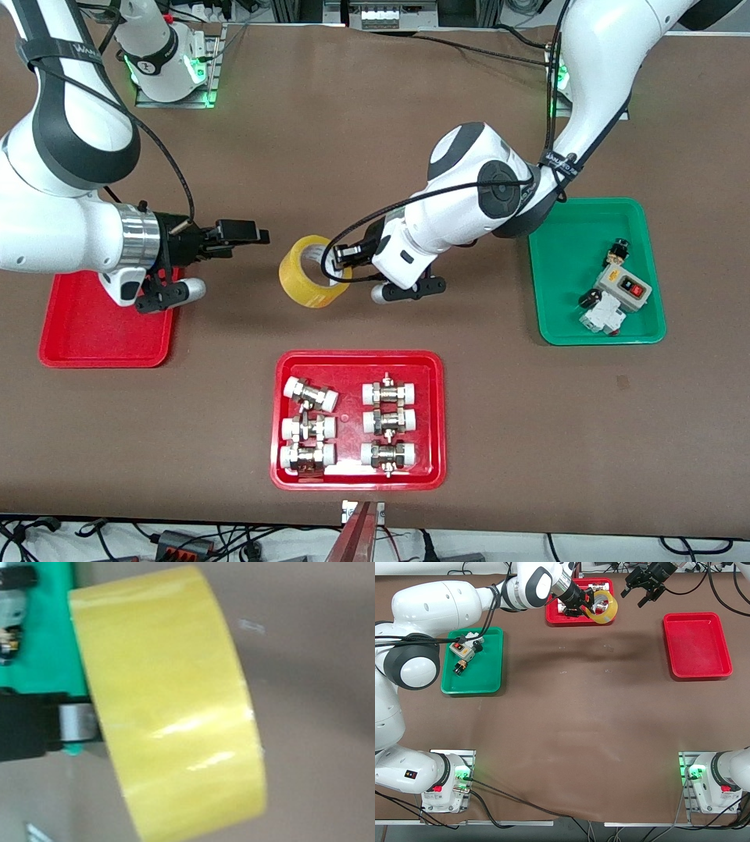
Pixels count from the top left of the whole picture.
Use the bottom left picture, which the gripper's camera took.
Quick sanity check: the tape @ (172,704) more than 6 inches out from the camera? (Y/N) Y
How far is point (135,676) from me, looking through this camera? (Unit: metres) 0.221
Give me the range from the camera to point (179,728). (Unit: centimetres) 21.9
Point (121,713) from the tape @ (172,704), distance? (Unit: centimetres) 2.0
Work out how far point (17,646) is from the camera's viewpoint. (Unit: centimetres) 83.1
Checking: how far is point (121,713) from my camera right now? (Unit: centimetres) 21.8
